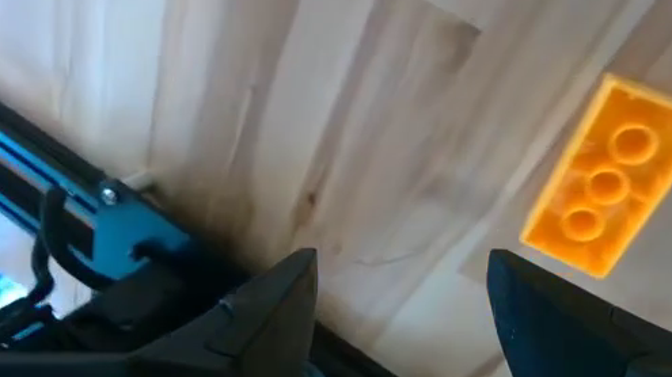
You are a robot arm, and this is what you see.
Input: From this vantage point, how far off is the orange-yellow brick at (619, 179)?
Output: I'd say 138 mm.
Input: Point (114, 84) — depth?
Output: Its depth is about 260 mm.
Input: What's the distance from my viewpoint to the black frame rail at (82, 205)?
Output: The camera is 282 mm from the black frame rail at (82, 205).
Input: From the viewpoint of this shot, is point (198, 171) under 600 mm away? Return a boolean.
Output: True
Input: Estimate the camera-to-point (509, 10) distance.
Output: I'd estimate 151 mm.
